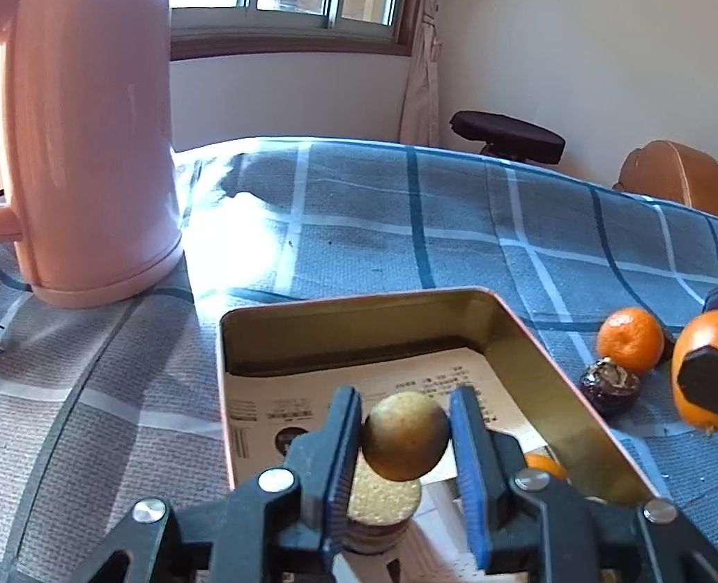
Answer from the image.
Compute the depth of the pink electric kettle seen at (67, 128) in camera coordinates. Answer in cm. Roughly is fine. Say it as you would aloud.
twenty centimetres
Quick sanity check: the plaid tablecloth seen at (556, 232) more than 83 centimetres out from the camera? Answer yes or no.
no
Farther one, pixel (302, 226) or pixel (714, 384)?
pixel (302, 226)
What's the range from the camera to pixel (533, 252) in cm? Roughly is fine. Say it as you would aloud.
thirty-six centimetres
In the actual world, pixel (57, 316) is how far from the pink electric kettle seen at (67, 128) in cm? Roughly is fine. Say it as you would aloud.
twelve centimetres
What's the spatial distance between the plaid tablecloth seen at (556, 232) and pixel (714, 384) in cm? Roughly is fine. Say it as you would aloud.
thirty-three centimetres
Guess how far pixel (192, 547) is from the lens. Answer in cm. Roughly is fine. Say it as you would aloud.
seven centimetres
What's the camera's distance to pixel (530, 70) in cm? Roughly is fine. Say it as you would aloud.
two hundred eight centimetres
